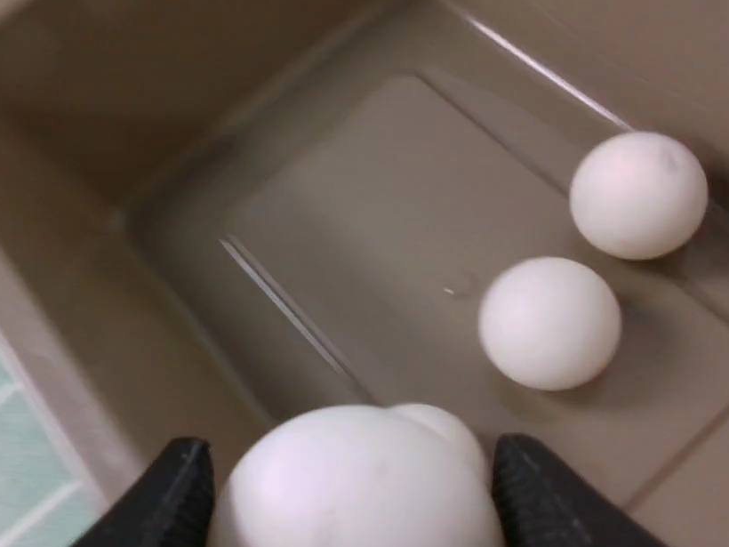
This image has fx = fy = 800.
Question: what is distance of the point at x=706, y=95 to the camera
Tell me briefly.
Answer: Roughly 0.278 meters from the viewpoint.

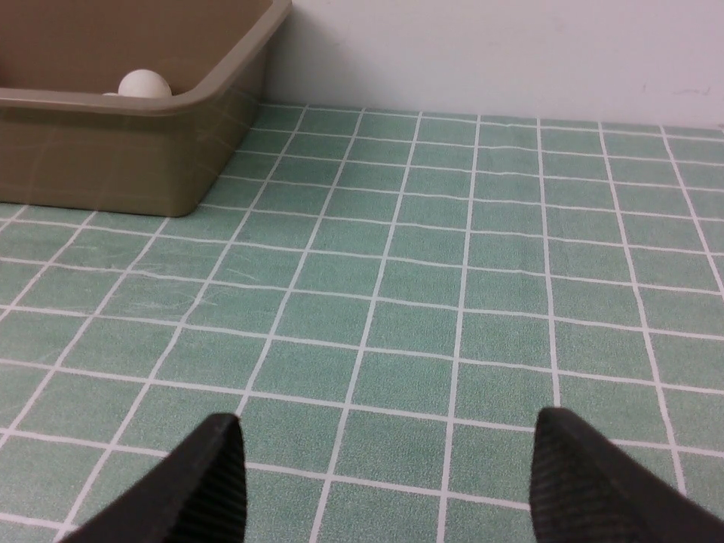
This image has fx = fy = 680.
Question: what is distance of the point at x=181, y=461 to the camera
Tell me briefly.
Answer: Roughly 0.094 meters from the viewpoint.

